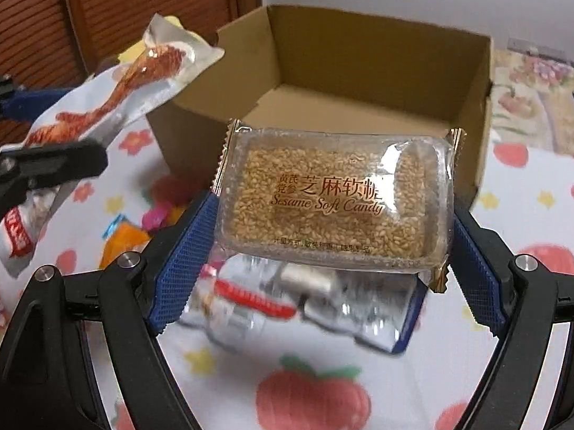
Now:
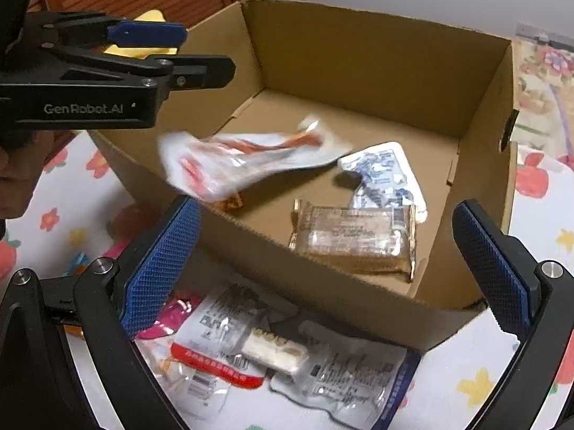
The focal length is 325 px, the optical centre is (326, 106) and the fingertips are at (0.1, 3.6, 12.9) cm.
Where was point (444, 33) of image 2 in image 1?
[436, 33]
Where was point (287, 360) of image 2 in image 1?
[321, 278]
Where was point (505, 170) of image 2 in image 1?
[482, 132]
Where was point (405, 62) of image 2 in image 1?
[405, 58]
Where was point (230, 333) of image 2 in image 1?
[269, 266]
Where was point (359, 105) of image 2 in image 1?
[365, 96]
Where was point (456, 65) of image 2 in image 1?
[446, 59]
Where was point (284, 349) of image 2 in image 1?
[318, 271]
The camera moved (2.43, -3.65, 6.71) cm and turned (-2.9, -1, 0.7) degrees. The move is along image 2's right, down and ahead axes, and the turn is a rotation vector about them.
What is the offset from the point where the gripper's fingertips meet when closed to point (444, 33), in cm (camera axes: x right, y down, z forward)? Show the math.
Same point in image 1: (436, 33)
Lens distortion: too large to triangulate
Depth: about 27.8 cm
Right of the camera: about 10.7 cm
Down from the camera: about -6.7 cm
From the fingertips = (right, down, depth) - fingertips = (10.7, -6.7, 27.8) - (0.1, 3.6, 12.9) = (10.6, -10.3, 14.9) cm
Between the fingers? no
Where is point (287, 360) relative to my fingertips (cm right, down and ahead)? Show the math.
Same point in image 1: (321, 278)
Lens distortion: too large to triangulate
Depth: about 14.9 cm
Right of the camera: about -2.3 cm
Down from the camera: about 15.1 cm
From the fingertips = (right, down, depth) - fingertips = (-2.3, 15.1, 14.9) - (0.1, 3.6, 12.9) = (-2.4, 11.5, 2.0) cm
Between the fingers? no
